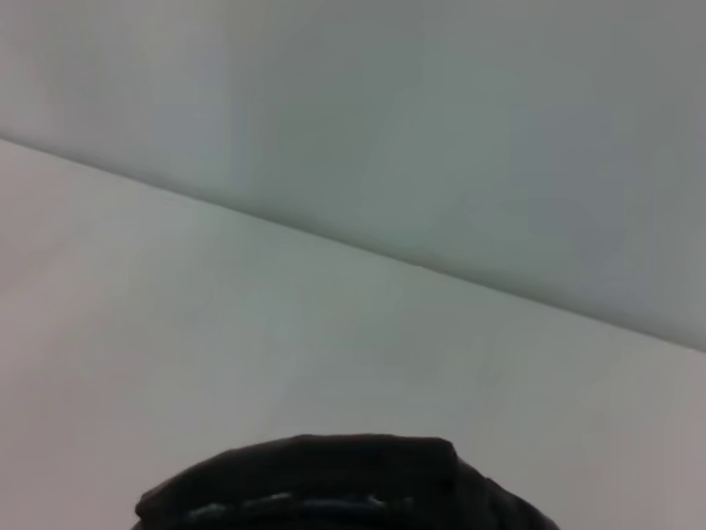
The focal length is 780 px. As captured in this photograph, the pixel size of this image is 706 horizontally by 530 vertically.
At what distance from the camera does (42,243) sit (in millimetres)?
514

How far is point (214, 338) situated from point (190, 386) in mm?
37

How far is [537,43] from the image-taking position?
1.200ft

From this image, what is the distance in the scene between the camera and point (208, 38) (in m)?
0.47

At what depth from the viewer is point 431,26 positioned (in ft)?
1.28

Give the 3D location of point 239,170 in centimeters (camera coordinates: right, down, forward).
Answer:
(-7.6, -6.3, 52.5)

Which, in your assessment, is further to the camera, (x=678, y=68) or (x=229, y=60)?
(x=229, y=60)

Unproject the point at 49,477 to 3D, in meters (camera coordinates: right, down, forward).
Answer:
(-0.133, 0.093, 0.352)

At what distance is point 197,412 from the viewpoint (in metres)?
0.38

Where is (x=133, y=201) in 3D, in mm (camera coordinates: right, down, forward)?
(-152, -44, 549)

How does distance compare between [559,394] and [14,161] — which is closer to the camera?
[559,394]

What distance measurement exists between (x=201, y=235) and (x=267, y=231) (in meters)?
0.04

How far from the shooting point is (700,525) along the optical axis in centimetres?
30.8

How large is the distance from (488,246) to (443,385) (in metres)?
0.10

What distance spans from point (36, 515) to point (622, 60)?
319 mm

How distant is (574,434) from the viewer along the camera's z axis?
1.151ft

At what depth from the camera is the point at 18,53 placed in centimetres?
58.3

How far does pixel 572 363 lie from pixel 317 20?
22.5cm

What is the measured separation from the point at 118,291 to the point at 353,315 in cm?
14.1

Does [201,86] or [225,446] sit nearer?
[225,446]

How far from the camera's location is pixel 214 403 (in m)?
0.38
